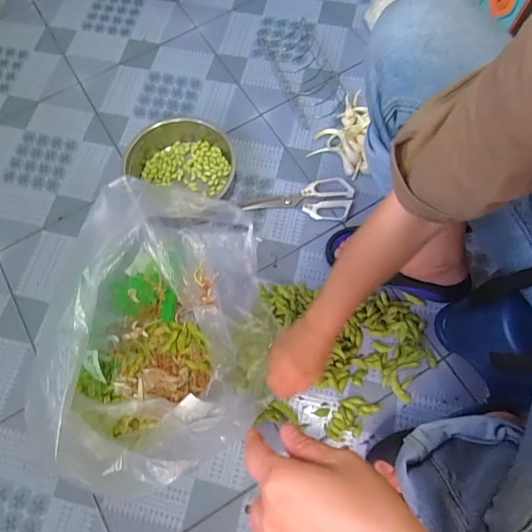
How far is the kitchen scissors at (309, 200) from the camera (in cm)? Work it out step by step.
Edges: (242, 204), (350, 211)
Real size across the line of sight ≈ 21.3 cm
Apparent size = √((350 − 242)² + (211 − 204)²) = 108 px
Focal length ≈ 400 px
Distance from the camera = focal length × real size / apparent size = 400 × 21.3 / 108 = 78.9 cm
